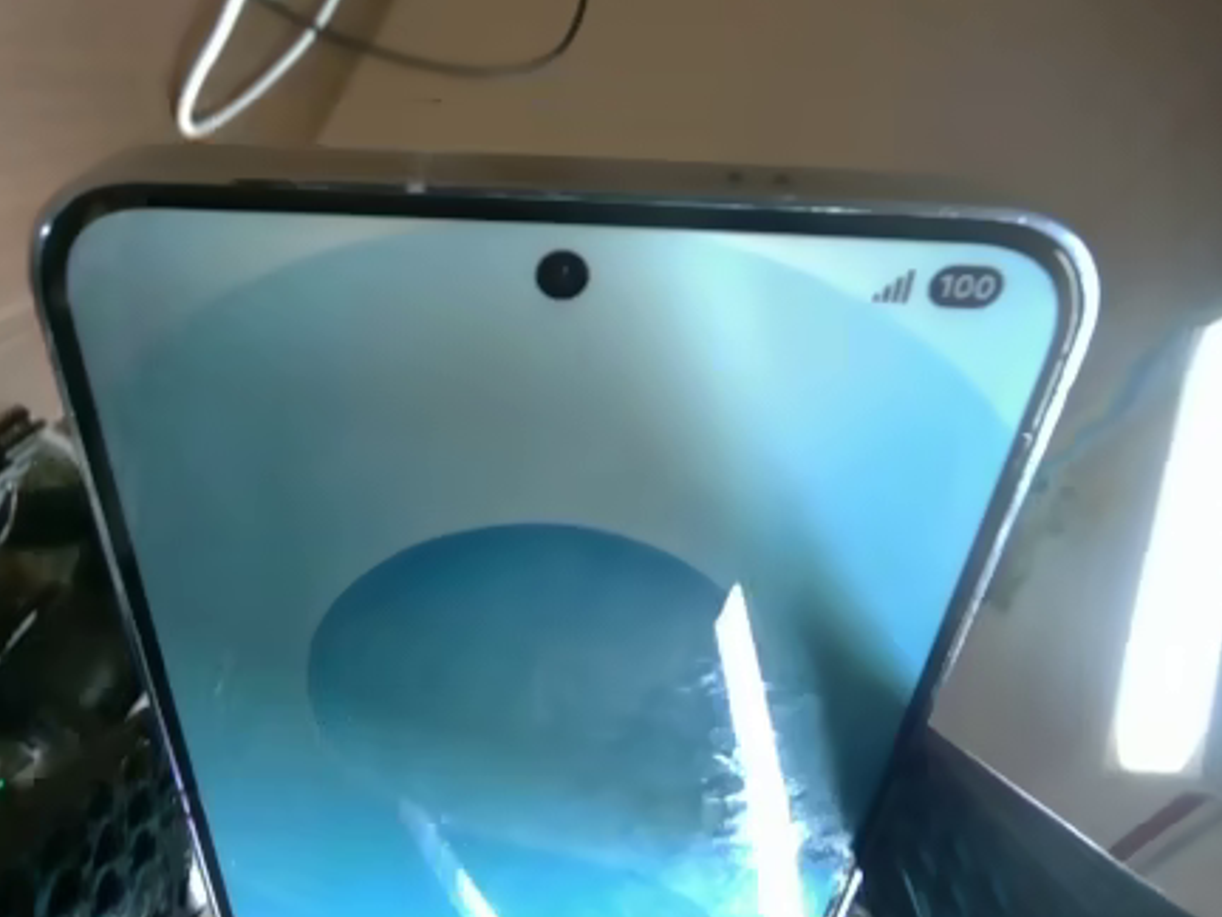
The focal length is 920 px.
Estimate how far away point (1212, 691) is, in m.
1.626
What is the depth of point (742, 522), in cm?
7.3
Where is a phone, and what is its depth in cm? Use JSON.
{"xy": [567, 431], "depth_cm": 6.9}
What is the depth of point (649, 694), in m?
0.083
